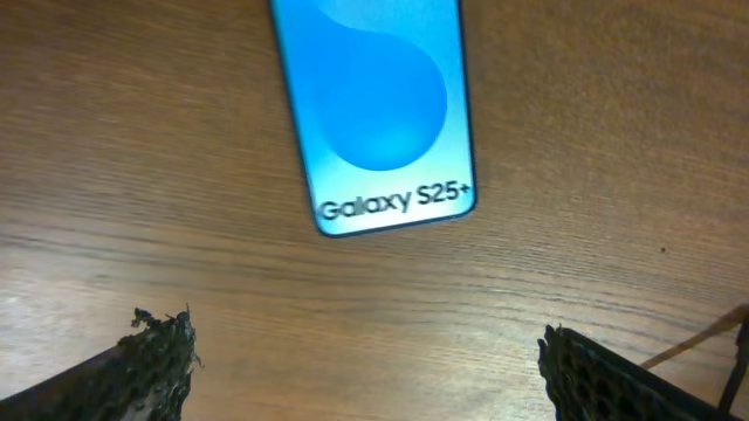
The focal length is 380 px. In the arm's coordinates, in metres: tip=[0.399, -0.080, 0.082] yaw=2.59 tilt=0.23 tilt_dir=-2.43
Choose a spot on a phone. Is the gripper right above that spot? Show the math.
Phone: at (372, 52)
Going straight down, the gripper lands at: (360, 239)
Error right in the picture ≈ 0.006 m
Error up in the picture ≈ 0.082 m
Picture right, in the arm's axes = (cos(yaw), sin(yaw)) = (cos(2.59), sin(2.59)) = (-0.852, 0.524)
Picture up, in the arm's axes = (-sin(yaw), cos(yaw)) = (-0.524, -0.852)
Move = error right · picture right + error up · picture up = 0.006 · (-0.852, 0.524) + 0.082 · (-0.524, -0.852) = (-0.048, -0.067) m
New position = tip + move = (0.399, -0.080) + (-0.048, -0.067) = (0.351, -0.147) m
Distance to move = √((-0.048)² + (-0.067)²) = 0.082 m
Lined up (within 0.02 m)? 0.082 ≥ 0.02, so no
